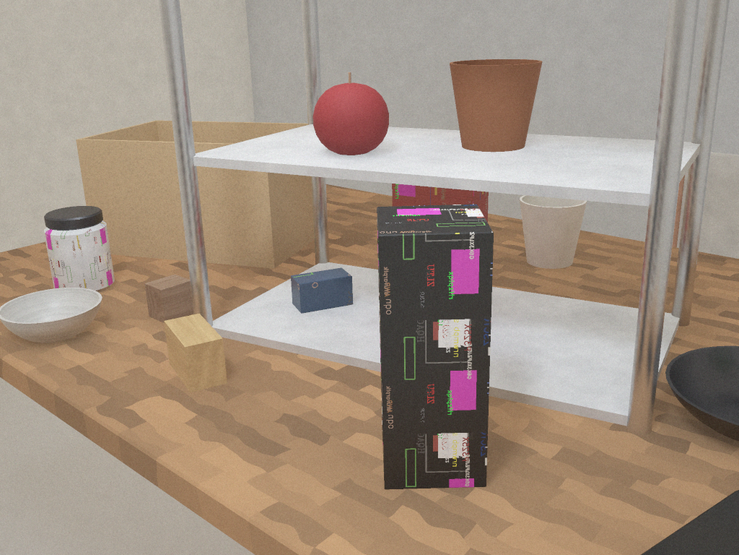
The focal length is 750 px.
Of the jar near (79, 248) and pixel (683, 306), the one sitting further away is the jar near (79, 248).
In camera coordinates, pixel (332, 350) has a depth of 75.9 cm.
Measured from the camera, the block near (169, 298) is 85.9 cm away.
